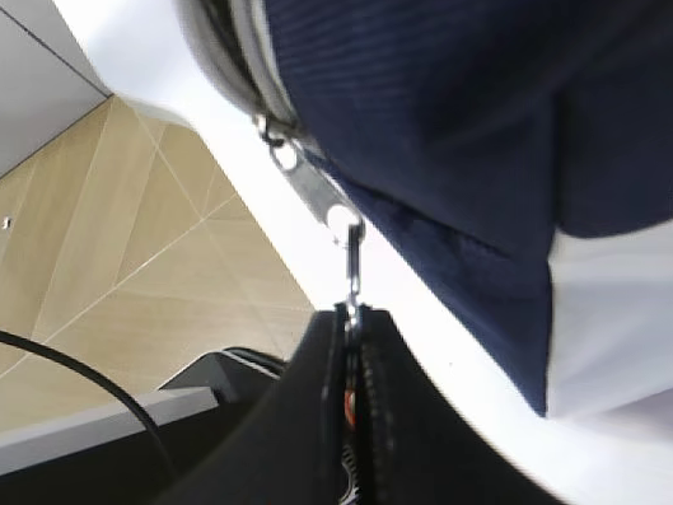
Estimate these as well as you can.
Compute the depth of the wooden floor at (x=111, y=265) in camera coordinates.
47.0 in
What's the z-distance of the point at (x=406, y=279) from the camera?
9.0 in
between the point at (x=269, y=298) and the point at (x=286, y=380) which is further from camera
The point at (x=269, y=298)
